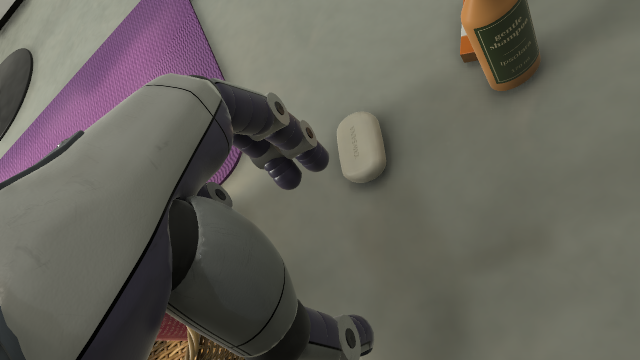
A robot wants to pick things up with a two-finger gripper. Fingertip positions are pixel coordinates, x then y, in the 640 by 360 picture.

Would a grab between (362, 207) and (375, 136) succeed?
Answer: No

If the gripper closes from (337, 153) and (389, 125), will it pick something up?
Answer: Yes

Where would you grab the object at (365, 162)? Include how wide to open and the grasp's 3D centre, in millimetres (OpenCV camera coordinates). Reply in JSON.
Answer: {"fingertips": [[337, 159], [393, 140]], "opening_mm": 76, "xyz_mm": [54, -36, 515]}

